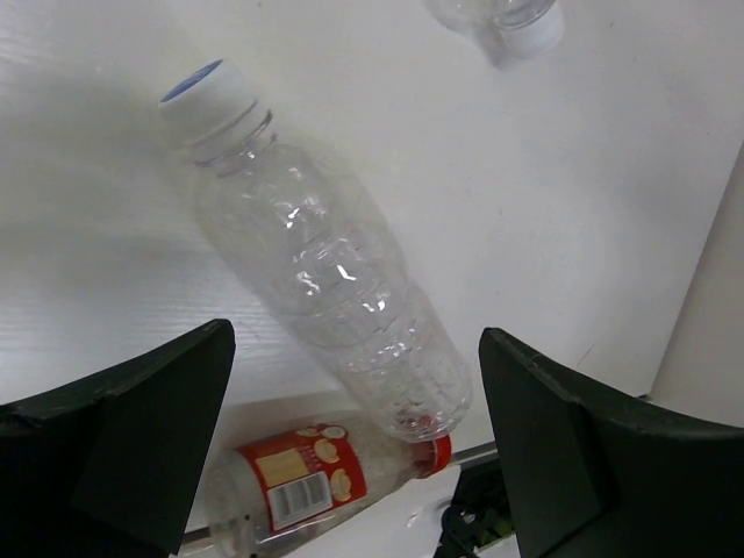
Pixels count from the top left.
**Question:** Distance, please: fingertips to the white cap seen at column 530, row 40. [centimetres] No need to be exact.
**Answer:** 19cm

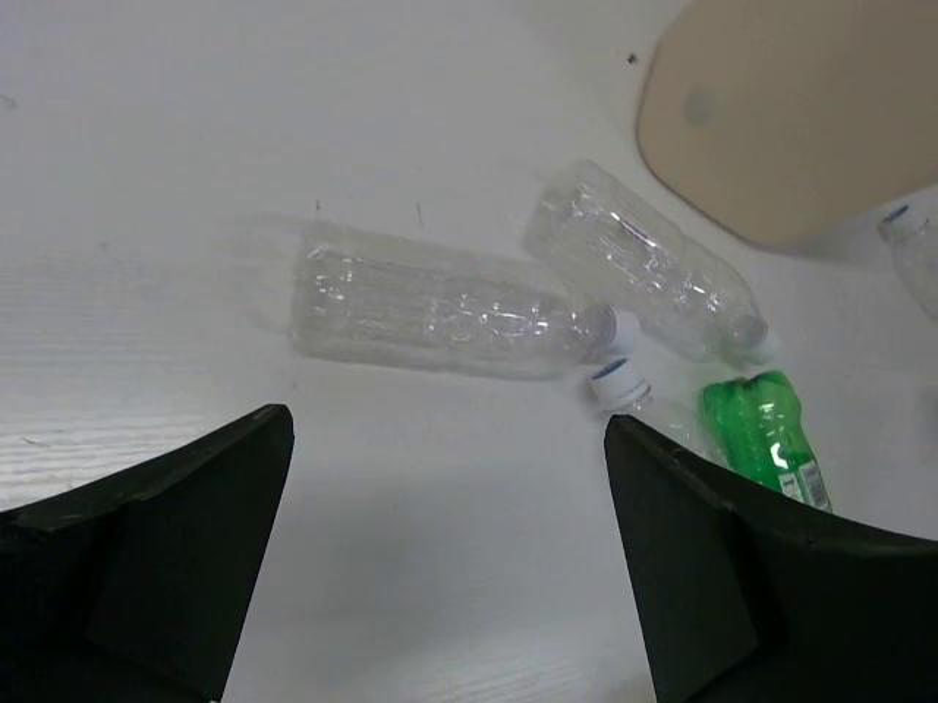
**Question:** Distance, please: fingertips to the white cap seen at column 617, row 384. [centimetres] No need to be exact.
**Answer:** 22cm

